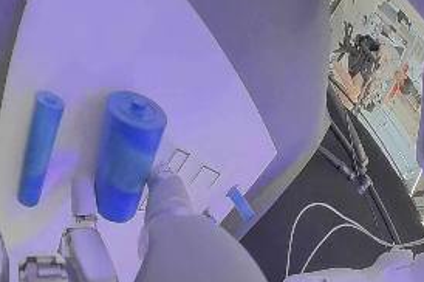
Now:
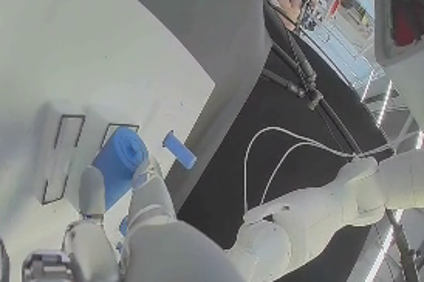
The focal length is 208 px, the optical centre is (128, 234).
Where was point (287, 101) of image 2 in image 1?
[338, 181]
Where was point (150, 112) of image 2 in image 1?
[225, 164]
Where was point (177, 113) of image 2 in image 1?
[242, 170]
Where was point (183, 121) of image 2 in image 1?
[246, 178]
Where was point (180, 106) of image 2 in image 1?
[246, 164]
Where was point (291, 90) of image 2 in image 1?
[343, 171]
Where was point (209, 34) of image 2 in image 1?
[280, 110]
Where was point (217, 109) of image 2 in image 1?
[274, 174]
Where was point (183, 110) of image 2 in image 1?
[248, 169]
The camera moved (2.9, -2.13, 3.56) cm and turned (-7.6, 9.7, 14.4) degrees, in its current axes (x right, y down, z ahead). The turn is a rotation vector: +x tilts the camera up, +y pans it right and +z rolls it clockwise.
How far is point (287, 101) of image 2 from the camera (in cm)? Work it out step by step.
Match in image 1: (338, 181)
Lens distortion: too large to triangulate
Estimated depth ≈ 52.8 cm
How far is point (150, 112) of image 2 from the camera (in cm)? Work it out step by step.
Match in image 1: (225, 164)
Lens distortion: too large to triangulate
Estimated depth ≈ 18.4 cm
